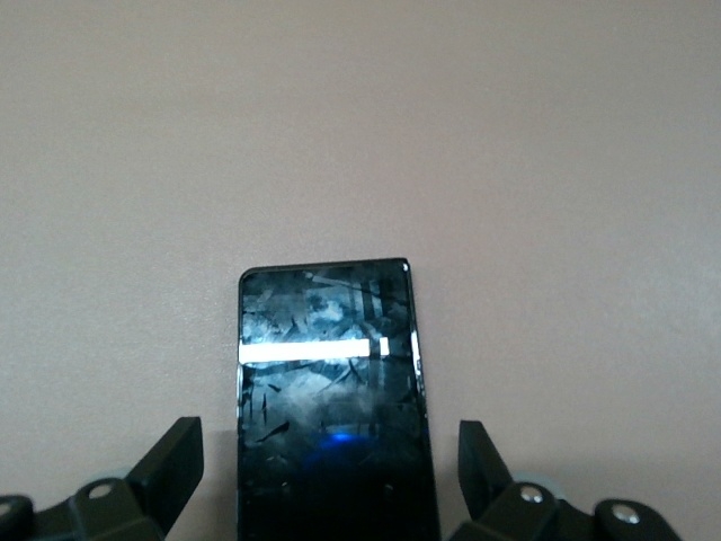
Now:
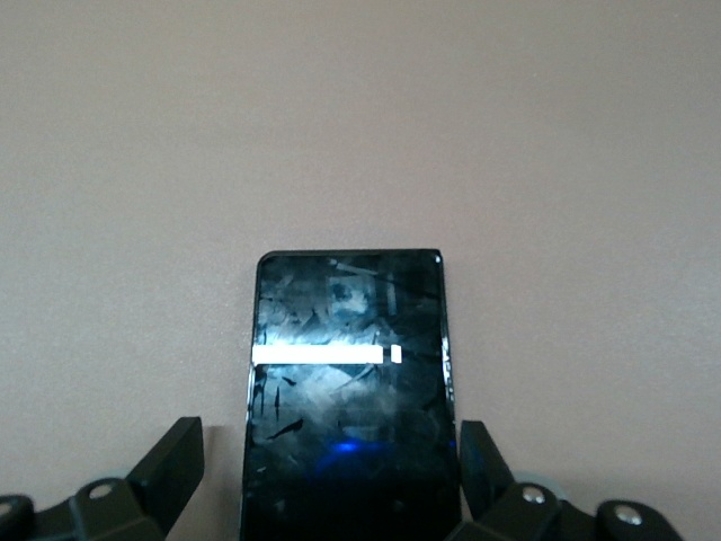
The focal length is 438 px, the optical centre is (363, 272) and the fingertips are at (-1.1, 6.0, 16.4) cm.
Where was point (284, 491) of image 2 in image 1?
[275, 489]
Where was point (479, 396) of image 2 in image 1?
[443, 391]
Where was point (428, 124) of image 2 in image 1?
[390, 138]
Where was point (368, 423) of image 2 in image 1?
[349, 421]
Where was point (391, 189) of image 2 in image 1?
[357, 203]
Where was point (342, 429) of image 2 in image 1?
[325, 428]
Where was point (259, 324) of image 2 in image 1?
[244, 336]
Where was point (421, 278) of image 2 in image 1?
[391, 286]
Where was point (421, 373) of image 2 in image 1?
[394, 373]
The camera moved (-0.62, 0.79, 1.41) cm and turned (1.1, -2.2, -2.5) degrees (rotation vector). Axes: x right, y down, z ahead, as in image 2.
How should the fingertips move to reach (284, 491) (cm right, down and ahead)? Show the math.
Match in image 1: (275, 489)
Lens distortion: small
Corrected for the turn = (275, 489) rotated by (-1.1, 2.2, 2.5) degrees = (282, 494)
Shift in y = 494 - 491 = 3 px, too small to triangulate
Estimated depth ≈ 14.5 cm
Right of the camera ≈ -2.6 cm
Down from the camera ≈ 7.4 cm
From the fingertips = (right, down, depth) - fingertips = (-2.6, 7.4, 14.5) - (-1.1, 6.0, 16.4) = (-1.5, 1.4, -1.9) cm
Would the fingertips close on that exact spot? maybe
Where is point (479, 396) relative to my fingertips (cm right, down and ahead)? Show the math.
Match in image 1: (443, 391)
Lens distortion: small
Corrected for the turn = (443, 391) rotated by (-1.1, 2.2, 2.5) degrees = (455, 405)
Shift in x = 455 - 479 = -24 px
Pixels from centre = 455 - 363 = 92 px
Depth = (focal length * move right - pixels from centre * move ahead) / shift = (438 * (-0.62) - 92 * 1.41) / (-24) = (-271.56 - 129.72) / (-24) = -401.28 / (-24) = 16.7 cm
Right of the camera = (x - centre x) * depth / focal length = (479 - 363) * 16.7 / 438 = 4.4 cm
Down from the camera = (y - centre y) * depth / focal length = (396 - 272) * 16.7 / 438 = 4.7 cm
From the fingertips = (right, down, depth) - fingertips = (4.4, 4.7, 16.7) - (-1.1, 6.0, 16.4) = (5.5, -1.3, 0.3) cm
Would the fingertips close on that exact spot? no
